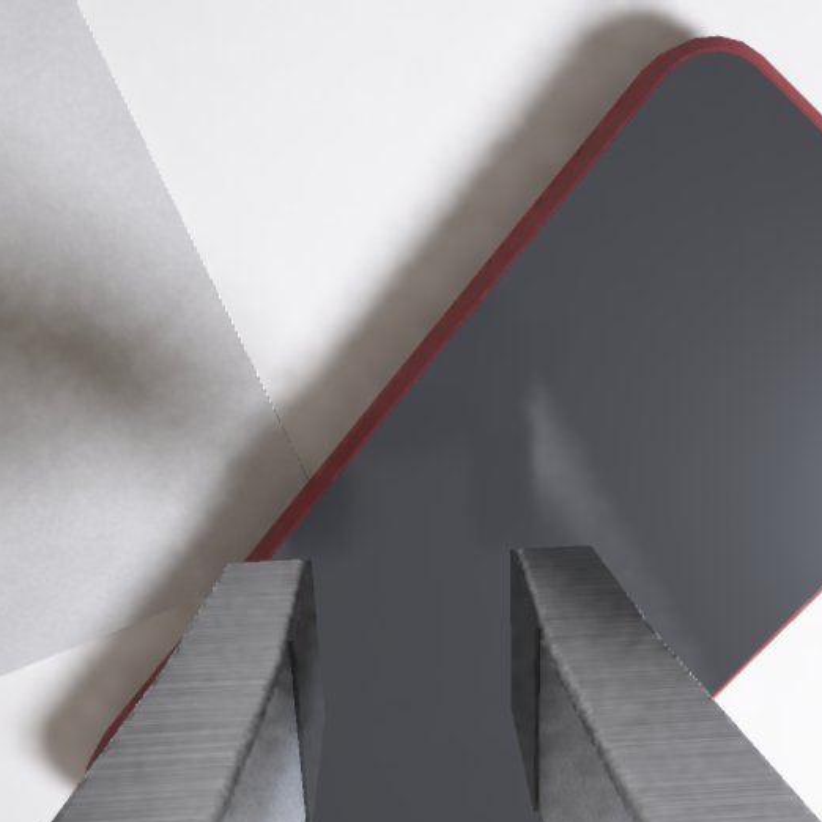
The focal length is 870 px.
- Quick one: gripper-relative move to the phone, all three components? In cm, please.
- 2.8 centimetres to the right, 2.0 centimetres up and 2.5 centimetres forward.
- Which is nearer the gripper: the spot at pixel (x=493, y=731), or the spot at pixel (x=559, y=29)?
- The spot at pixel (x=493, y=731).
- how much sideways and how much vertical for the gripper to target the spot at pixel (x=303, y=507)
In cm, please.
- 1.6 centimetres to the left and 0.7 centimetres up.
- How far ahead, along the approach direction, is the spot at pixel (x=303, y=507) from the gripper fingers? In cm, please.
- About 2.6 centimetres.
